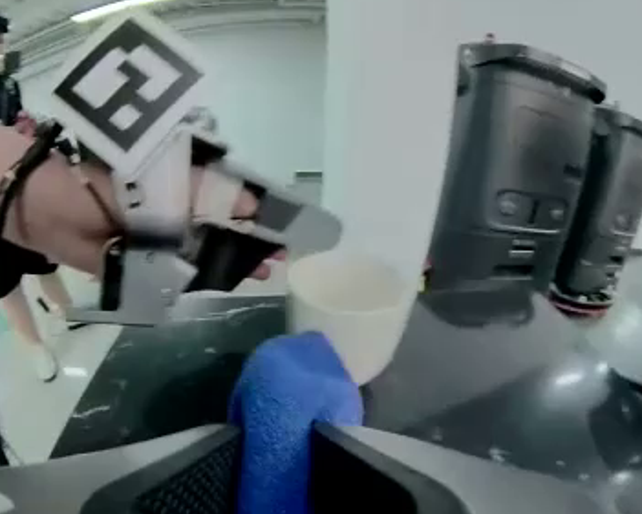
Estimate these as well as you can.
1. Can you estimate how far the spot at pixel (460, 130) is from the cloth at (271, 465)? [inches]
~40.2 in
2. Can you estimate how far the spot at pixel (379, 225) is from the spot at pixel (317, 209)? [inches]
~20.1 in
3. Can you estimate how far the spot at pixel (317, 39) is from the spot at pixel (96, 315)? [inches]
~171.5 in
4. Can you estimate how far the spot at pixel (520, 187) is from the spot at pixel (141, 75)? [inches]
~40.1 in
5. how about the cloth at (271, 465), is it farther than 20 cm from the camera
No
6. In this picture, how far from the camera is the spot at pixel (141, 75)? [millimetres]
~92 mm
